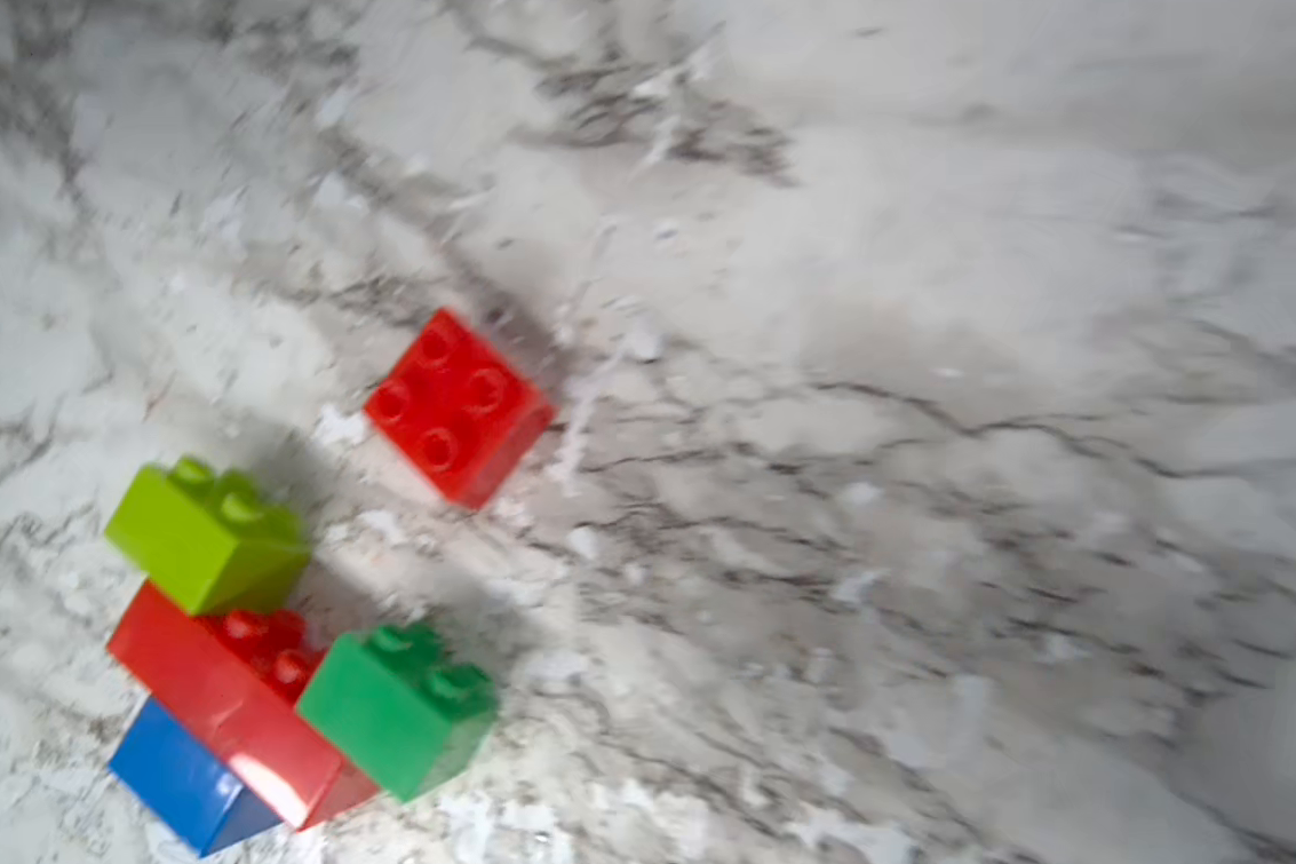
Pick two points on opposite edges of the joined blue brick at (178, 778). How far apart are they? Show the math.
True size ≈ 3.5 cm
Opposite edges: (127, 731), (243, 840)
Size in pixels = sqrt((243 - 127)^2 + (840 - 731)^2) = 159 px
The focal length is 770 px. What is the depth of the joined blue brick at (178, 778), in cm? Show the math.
Distance from the camera = focal length * true size / size in pixels = 770 * 3.5 / 159 = 16.9 cm
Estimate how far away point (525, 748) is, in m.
0.186
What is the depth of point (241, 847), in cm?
20.1
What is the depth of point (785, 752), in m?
0.173
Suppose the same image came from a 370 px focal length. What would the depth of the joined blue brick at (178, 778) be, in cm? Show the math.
Distance from the camera = focal length * true size / size in pixels = 370 * 3.5 / 159 = 8.1 cm
